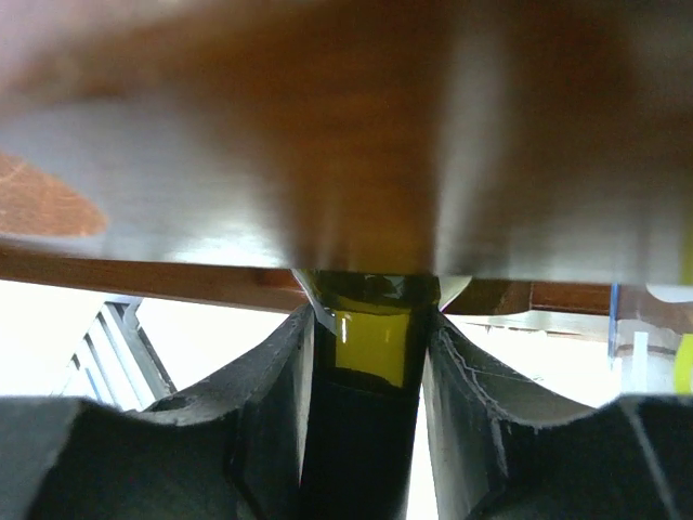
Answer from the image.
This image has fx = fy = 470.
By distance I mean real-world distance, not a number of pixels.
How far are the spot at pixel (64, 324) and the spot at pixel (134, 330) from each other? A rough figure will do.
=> roughly 0.08 m
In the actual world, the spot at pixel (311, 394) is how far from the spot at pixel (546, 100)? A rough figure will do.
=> roughly 0.09 m
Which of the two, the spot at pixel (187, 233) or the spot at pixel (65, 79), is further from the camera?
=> the spot at pixel (187, 233)
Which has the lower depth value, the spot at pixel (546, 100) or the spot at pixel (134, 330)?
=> the spot at pixel (546, 100)
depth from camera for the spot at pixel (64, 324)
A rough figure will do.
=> roughly 0.50 m
